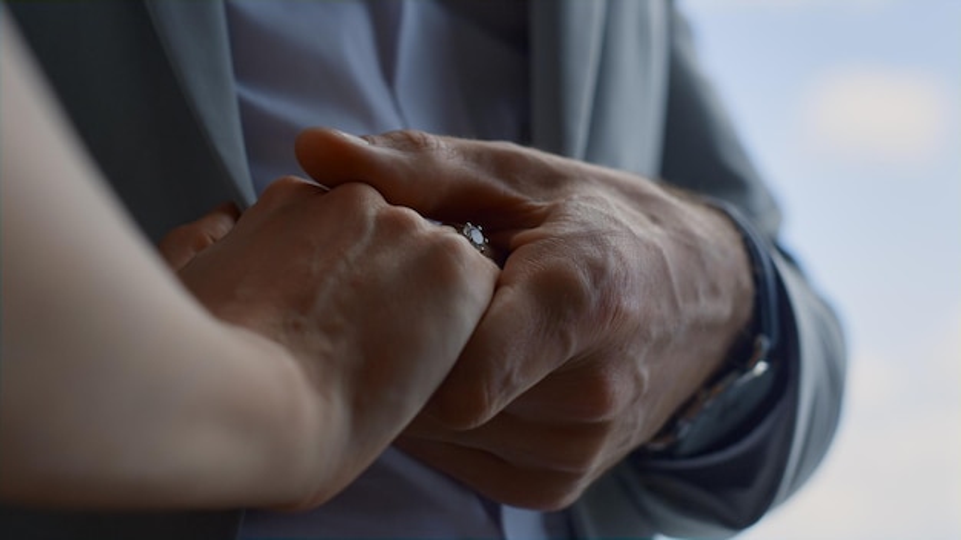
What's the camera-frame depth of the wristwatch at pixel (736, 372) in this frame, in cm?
The camera is 48.1 cm from the wristwatch at pixel (736, 372).
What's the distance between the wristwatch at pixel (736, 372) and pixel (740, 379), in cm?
About 0.3 cm, straight-line.
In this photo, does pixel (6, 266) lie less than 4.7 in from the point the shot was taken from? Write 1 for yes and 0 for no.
0
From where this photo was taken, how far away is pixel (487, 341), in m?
0.332 m, roughly.
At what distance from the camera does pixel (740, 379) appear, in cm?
Close to 48.1 cm.
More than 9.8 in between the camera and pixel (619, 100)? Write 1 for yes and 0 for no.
1
